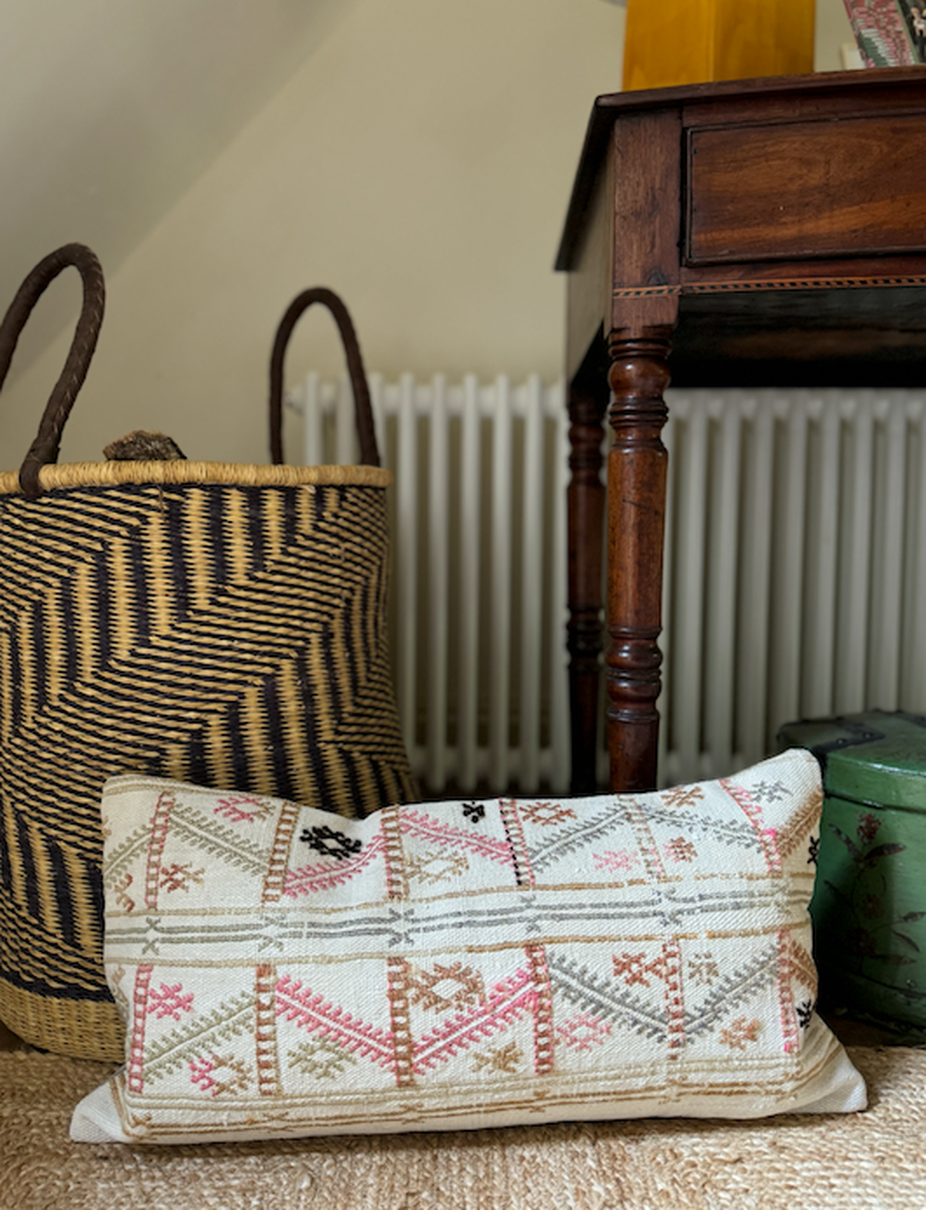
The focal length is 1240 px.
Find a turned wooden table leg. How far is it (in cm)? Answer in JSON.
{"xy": [635, 555], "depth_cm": 108.1}
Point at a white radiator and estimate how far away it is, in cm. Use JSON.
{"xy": [469, 571], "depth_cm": 166.2}
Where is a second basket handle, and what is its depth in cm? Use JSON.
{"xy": [351, 367], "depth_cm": 133.8}
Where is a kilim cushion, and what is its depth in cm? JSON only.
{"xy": [463, 959], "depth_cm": 89.5}
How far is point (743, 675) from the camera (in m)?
1.71
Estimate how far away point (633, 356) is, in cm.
107.4
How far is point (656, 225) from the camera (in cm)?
105.4
